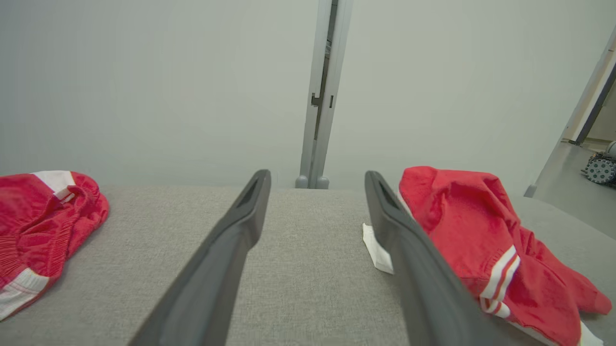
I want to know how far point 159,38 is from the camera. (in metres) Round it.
About 0.54 m
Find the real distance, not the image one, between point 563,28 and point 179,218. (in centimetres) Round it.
About 119 cm
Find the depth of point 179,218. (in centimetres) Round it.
About 32 cm
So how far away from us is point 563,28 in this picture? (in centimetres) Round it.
About 70 cm
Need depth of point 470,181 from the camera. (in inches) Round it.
About 9 in
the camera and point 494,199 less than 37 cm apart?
Yep
